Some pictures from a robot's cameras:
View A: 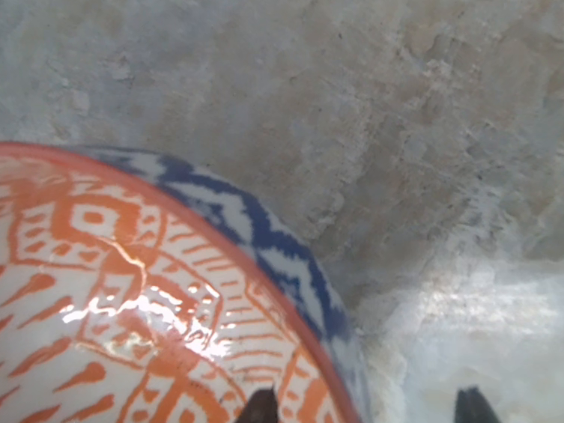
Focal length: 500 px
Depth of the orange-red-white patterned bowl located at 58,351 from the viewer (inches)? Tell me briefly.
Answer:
Roughly 5.9 inches from the viewpoint.
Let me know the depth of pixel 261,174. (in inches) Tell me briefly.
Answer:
5.4 inches, roughly.
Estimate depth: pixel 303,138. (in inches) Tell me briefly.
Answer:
Depth: 5.1 inches.
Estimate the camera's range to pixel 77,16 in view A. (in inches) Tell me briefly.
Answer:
Around 5.6 inches.
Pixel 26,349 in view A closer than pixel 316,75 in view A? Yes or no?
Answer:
no
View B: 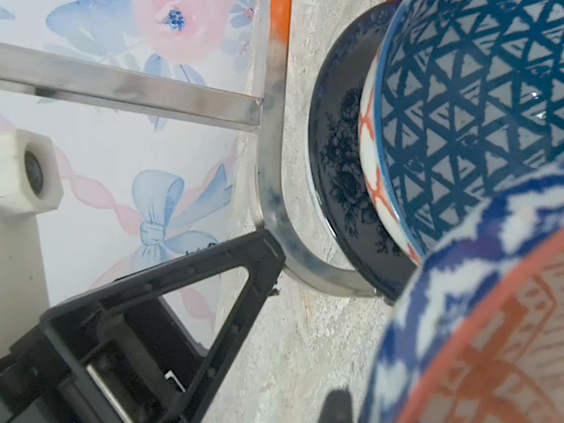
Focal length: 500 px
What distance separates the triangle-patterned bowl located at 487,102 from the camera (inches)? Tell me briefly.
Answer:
7.7 inches or so.
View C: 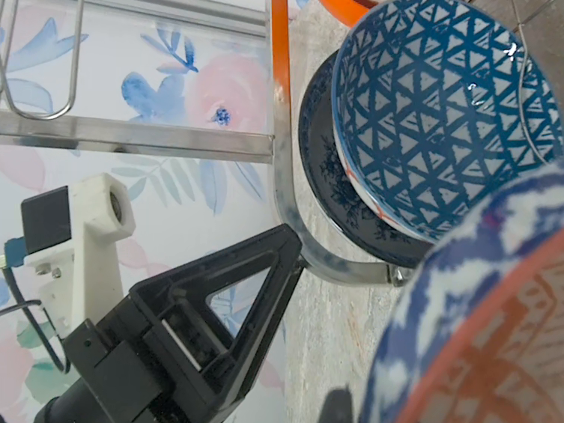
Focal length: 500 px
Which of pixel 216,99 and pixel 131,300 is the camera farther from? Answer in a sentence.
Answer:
Pixel 216,99 sits farther back.
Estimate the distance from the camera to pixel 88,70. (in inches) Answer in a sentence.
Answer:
That's 27.7 inches.
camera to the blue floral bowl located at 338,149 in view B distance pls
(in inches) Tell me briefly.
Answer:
About 7.4 inches.
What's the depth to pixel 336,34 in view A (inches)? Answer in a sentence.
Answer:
Pixel 336,34 in view A sits about 4.6 inches away.
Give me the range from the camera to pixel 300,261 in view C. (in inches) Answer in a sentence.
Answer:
The camera is 11.2 inches from pixel 300,261 in view C.
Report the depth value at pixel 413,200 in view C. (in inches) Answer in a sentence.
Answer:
The depth is 9.4 inches.
